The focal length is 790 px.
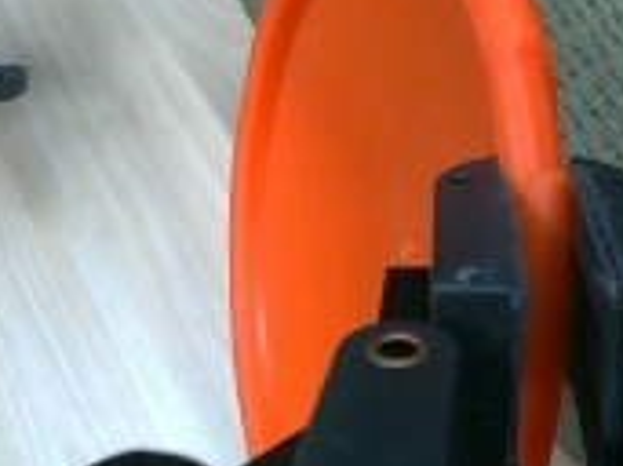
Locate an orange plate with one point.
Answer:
(377, 165)

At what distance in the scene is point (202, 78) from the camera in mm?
457

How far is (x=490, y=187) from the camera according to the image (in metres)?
0.094

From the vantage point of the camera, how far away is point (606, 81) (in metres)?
0.380

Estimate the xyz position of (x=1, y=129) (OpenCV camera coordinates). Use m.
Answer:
(-0.172, -0.060, 0.482)

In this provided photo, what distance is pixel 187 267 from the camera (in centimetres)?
41.2

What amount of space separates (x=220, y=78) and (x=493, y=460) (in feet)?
1.296

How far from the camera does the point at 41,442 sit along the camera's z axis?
15.66 inches

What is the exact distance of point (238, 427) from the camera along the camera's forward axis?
0.372 m

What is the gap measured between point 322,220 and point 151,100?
25.0cm

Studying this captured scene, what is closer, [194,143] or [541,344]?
[541,344]

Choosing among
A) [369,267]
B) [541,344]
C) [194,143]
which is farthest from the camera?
[194,143]

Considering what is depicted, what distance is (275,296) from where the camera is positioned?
259mm

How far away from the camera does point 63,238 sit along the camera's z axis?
44.0 cm

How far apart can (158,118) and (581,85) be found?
23.1 cm

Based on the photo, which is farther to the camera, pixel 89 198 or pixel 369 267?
pixel 89 198

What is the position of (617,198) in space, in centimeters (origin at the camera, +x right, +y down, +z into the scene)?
(3.6, -0.4, 8.9)

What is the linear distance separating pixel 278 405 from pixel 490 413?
0.180 m
